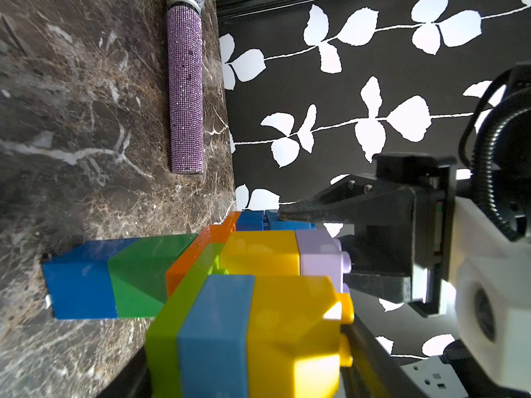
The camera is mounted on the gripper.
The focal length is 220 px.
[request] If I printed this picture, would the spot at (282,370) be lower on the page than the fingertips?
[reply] Yes.
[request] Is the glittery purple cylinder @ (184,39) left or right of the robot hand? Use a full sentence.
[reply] With respect to the fingers, the glittery purple cylinder is located on the left.
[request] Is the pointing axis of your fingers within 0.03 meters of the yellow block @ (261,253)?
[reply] yes
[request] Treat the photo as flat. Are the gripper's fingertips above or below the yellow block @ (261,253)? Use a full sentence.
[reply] The gripper's fingertips appear below the yellow block @ (261,253) in the photo.
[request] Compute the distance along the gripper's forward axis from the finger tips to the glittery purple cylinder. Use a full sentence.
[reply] Ignoring sideways offset, the glittery purple cylinder is ahead of the fingertips along the gripper's axis by 0.25 meters.
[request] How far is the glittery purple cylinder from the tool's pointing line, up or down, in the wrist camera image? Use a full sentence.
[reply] Aligning the fingers with the glittery purple cylinder, as seen in the wrist camera, takes a vertical move of 0.12 meters up.
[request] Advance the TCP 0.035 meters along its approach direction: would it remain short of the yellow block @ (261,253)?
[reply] no
